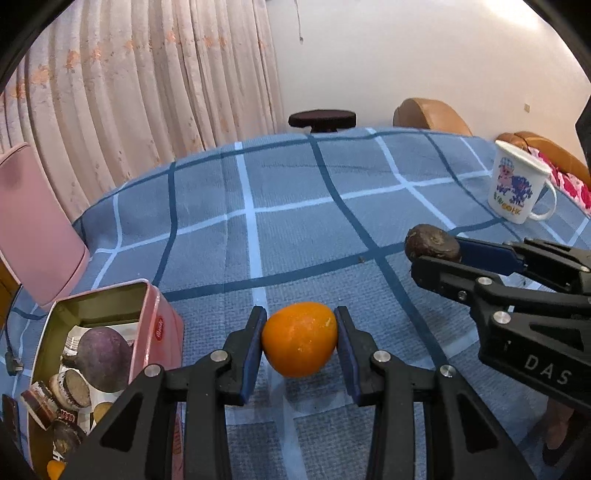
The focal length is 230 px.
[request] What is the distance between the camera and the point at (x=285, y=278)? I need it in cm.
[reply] Roughly 18.4 centimeters
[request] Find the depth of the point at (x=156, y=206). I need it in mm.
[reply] Roughly 267 millimeters
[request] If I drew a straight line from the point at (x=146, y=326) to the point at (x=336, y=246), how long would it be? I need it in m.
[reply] Roughly 0.167 meters
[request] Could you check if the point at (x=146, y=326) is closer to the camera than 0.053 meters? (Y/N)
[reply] N
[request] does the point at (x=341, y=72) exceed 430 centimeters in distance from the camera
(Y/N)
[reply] N
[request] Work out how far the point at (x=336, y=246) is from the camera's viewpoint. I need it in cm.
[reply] Roughly 20.6 centimeters
